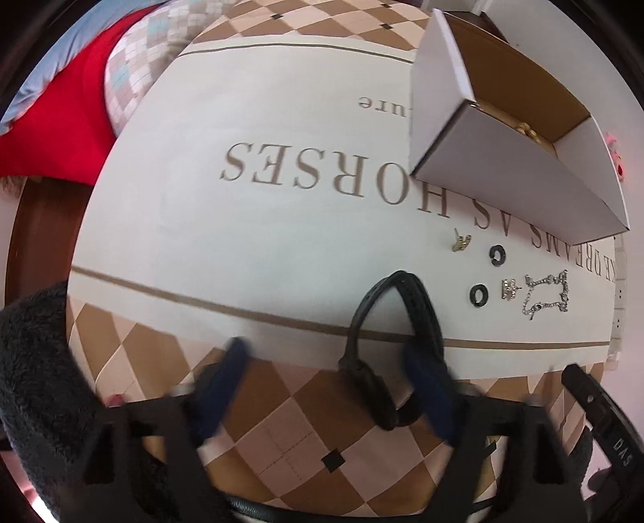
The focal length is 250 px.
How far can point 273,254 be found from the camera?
0.13 metres

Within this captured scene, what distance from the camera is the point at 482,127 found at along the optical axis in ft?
0.25

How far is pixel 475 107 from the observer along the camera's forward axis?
0.222ft

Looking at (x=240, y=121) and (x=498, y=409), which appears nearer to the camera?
(x=498, y=409)

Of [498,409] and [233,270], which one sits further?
[233,270]

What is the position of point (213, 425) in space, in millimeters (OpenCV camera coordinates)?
(-41, 57, 72)

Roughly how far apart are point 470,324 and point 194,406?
5.90 inches

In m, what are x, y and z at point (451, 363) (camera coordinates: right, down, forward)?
(0.077, 0.055, 0.128)

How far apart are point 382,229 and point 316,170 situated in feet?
0.17

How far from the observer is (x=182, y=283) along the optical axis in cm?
12.8

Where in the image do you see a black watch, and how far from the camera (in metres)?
[392,346], 0.128 metres

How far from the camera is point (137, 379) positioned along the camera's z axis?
0.12 m

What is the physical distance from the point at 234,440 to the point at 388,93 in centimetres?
26.2

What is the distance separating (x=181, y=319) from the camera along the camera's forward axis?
0.13 meters

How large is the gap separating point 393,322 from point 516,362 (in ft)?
0.35

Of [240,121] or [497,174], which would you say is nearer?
[497,174]

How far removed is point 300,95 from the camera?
0.14 meters

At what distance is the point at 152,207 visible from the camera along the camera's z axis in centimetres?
13.2
